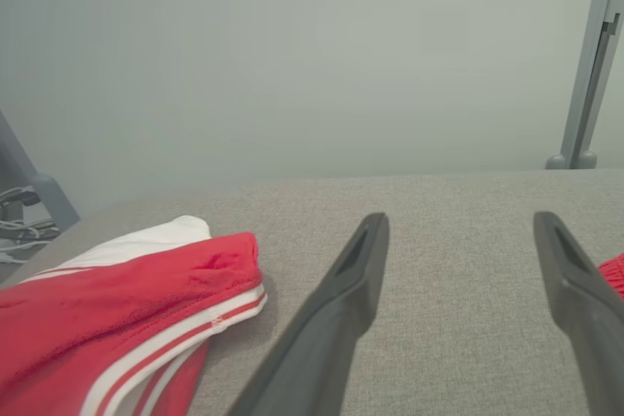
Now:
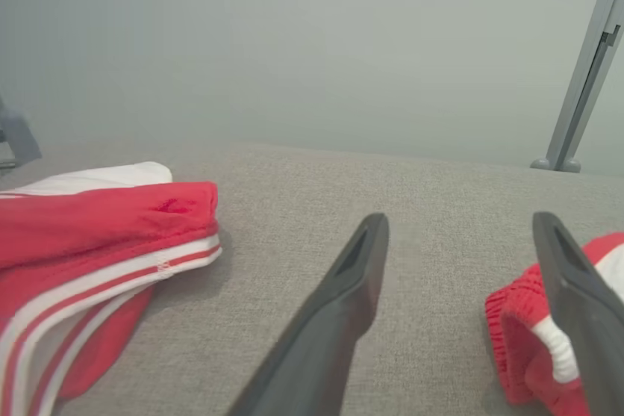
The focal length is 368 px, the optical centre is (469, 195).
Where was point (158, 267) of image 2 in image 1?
[212, 323]
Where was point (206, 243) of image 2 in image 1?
[253, 294]
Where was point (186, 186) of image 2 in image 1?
[227, 239]
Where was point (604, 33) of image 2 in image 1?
[605, 22]
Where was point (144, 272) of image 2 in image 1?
[200, 329]
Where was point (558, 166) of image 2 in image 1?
[573, 163]
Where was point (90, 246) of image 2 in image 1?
[149, 311]
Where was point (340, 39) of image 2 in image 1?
[345, 66]
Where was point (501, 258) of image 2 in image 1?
[533, 270]
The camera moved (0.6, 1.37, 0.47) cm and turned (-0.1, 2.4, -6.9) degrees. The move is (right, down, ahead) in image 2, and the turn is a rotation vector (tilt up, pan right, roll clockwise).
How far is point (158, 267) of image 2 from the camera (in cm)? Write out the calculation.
Same point in image 1: (212, 323)
Lens distortion: too large to triangulate
Depth by eye ≈ 18.5 cm
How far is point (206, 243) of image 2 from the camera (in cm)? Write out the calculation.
Same point in image 1: (253, 294)
Lens distortion: small
Corrected for the turn = (253, 294) rotated by (0.1, -2.4, 6.9) degrees = (221, 268)
Parallax in y = 268 − 243 = 25 px
Pixels from centre = 268 − 195 = 73 px
Depth = (focal length × move down − pixels from centre × move ahead) / parallax = (368 × 1.37 − 73 × 0.47) / 25 = (504.16 − 34.31) / 25 = 469.85 / 25 = 18.8 cm
